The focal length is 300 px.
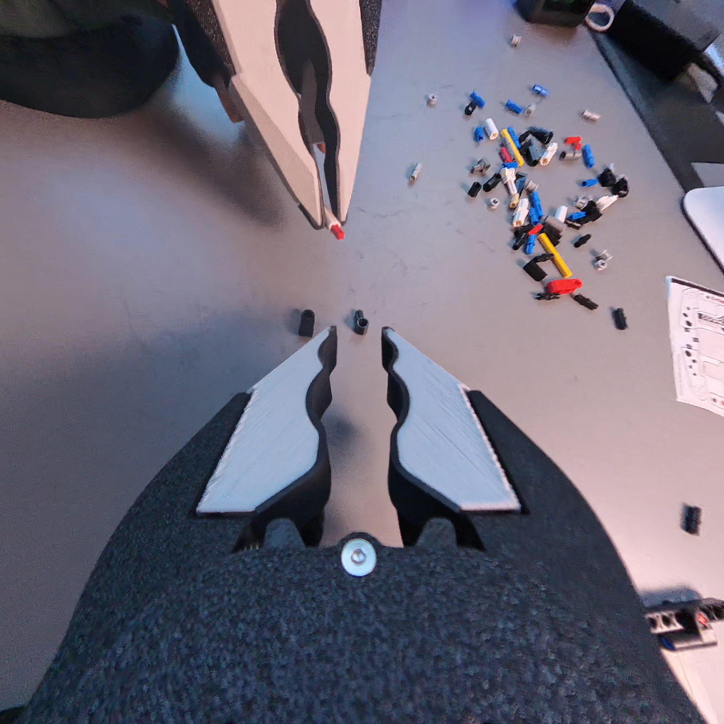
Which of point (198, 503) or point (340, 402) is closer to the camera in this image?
point (198, 503)

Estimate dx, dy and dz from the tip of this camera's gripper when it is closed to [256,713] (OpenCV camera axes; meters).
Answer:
(-0.013, 0.057, -0.116)

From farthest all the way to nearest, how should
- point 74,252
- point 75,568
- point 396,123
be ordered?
point 396,123 → point 74,252 → point 75,568

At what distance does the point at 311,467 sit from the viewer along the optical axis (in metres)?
0.071

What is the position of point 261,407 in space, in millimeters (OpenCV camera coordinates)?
(-30, 13, 89)

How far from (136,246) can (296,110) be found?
123 millimetres

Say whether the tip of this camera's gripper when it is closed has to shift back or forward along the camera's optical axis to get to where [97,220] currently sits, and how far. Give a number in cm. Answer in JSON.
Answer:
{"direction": "forward", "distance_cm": 3.0}

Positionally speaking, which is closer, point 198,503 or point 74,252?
point 198,503

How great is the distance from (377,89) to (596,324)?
26.3 cm

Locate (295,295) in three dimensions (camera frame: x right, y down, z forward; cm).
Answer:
(-4.1, -4.1, 18.8)

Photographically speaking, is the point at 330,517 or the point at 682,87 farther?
the point at 682,87

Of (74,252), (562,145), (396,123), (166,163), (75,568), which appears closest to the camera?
(75,568)

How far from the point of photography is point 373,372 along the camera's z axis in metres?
0.180

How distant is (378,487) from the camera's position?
0.160 meters

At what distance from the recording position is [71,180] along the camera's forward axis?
188 millimetres

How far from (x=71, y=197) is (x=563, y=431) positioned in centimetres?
33.2

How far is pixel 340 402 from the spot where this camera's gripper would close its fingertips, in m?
0.043

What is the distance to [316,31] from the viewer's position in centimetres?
13.0

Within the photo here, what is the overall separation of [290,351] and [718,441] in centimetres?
28.7

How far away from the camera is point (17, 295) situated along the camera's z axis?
0.530 feet

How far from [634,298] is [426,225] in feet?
0.555

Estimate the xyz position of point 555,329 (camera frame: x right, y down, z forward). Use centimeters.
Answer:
(13.5, -2.3, 21.2)

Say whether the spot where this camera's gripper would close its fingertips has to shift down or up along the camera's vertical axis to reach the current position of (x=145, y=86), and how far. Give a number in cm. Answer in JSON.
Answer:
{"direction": "up", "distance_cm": 17.7}

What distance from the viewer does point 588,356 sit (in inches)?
8.21

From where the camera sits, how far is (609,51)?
13.65 inches

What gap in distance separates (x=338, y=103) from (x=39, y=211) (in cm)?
18.5

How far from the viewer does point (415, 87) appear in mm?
272
